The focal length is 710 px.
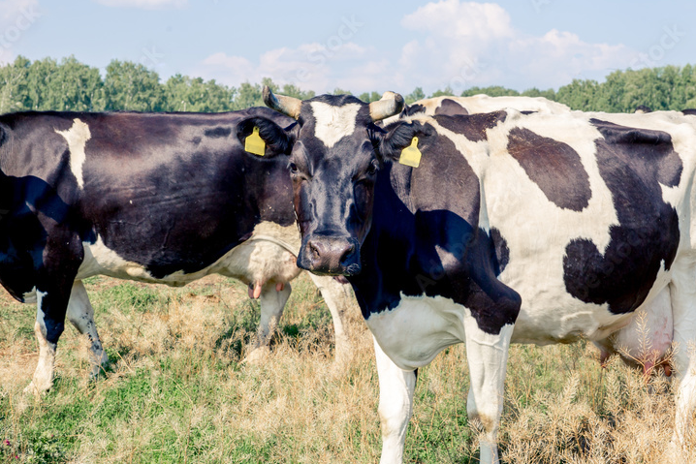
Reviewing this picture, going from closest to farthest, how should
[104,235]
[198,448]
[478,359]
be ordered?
[478,359] → [198,448] → [104,235]

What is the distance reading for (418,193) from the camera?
4.16 meters

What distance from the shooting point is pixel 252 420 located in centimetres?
519

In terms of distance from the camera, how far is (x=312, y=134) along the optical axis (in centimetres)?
382

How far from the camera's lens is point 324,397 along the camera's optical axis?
5.69m

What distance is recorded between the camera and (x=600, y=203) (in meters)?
4.50

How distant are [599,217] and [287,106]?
2079mm

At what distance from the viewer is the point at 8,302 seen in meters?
9.23

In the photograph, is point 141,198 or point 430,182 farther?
point 141,198

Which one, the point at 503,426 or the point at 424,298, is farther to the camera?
the point at 503,426

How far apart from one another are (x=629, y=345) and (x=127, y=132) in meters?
4.77

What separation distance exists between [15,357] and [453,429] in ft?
12.9

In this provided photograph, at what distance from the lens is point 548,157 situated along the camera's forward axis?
4.58 meters

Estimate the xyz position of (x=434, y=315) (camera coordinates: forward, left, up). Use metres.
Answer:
(4.23, -0.52, -0.50)

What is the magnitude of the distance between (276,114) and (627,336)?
4295mm

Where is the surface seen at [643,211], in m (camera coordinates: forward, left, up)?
(4.60, -1.92, 0.13)

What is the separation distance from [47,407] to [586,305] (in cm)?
420

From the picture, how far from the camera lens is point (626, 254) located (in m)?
4.51

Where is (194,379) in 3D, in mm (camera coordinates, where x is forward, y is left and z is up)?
(6255, 1360, -1305)

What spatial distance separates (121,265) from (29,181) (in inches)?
42.1

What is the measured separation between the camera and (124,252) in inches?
257

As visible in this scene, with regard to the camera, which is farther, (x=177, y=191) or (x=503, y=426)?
(x=177, y=191)

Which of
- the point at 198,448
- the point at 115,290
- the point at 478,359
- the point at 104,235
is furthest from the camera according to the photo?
the point at 115,290
